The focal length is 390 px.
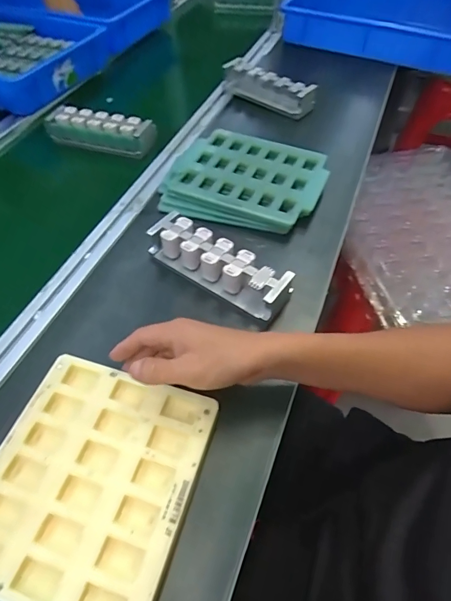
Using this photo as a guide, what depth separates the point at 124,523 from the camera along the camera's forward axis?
324 mm

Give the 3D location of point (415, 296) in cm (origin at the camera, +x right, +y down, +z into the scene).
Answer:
(34.9, -0.7, 72.1)

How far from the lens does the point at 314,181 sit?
1.973ft

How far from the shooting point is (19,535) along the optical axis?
319mm

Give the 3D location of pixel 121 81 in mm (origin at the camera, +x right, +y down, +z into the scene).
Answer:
(-277, -584, 1042)

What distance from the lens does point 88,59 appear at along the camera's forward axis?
0.929 m

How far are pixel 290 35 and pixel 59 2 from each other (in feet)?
2.008

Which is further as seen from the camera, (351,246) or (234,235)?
(351,246)

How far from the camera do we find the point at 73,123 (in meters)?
0.701

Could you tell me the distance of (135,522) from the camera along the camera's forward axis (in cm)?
32.5

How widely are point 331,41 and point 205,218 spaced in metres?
0.653

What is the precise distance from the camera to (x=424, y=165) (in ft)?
3.139

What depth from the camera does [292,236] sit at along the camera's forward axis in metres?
0.564

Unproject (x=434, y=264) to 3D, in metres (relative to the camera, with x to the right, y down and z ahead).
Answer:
(0.414, -0.070, 0.777)

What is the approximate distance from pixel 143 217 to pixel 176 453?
36.1cm

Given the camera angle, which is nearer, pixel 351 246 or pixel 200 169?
pixel 200 169

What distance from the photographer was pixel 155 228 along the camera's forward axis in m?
0.505

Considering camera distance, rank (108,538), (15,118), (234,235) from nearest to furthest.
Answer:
(108,538) < (234,235) < (15,118)

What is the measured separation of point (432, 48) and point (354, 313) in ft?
1.965

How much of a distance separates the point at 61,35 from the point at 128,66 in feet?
0.628

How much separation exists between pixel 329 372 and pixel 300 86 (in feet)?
1.935

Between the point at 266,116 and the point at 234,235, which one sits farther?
the point at 266,116

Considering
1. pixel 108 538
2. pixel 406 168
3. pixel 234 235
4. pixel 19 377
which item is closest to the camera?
pixel 108 538
